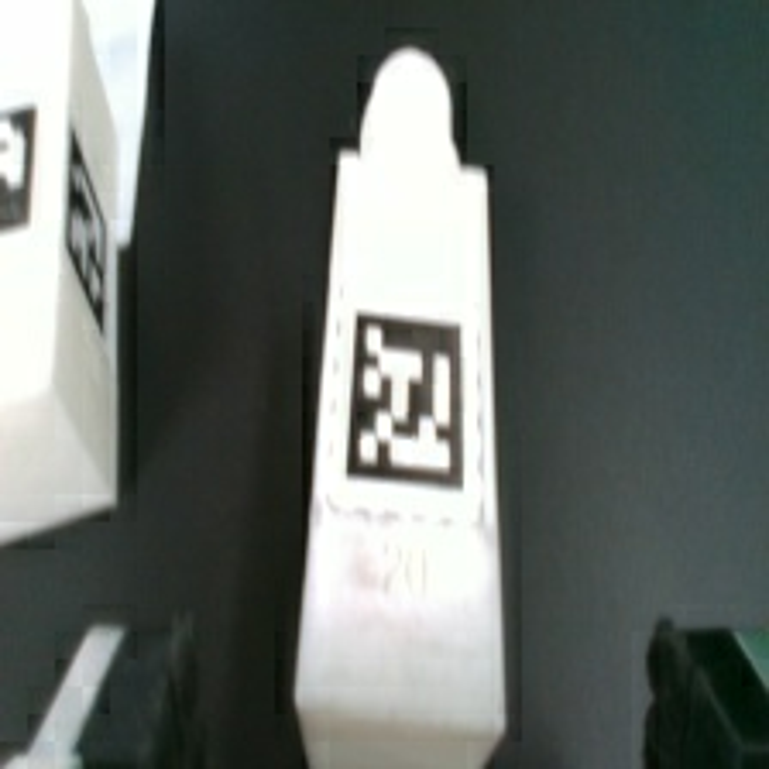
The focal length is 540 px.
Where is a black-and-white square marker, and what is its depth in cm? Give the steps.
Position in the image: (406, 379)
Endpoints: (355, 397), (461, 404)
Span in the image = sqrt((461 - 355)^2 + (404 - 397)^2) = 106 px
True span ≈ 1.8 cm
Distance from the camera = focal length * true span / span in the image = 540 * 1.8 / 106 = 9.2 cm
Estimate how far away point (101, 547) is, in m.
0.11
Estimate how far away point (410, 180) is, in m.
0.11
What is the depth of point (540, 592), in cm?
11.6
